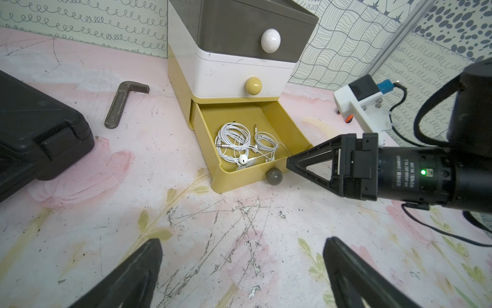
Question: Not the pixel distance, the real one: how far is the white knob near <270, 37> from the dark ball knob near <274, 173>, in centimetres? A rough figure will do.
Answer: 19 cm

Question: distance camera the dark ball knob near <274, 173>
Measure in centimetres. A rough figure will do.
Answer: 29 cm

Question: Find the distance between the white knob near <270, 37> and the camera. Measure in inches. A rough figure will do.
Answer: 10 in

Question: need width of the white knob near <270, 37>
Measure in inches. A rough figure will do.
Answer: 1 in

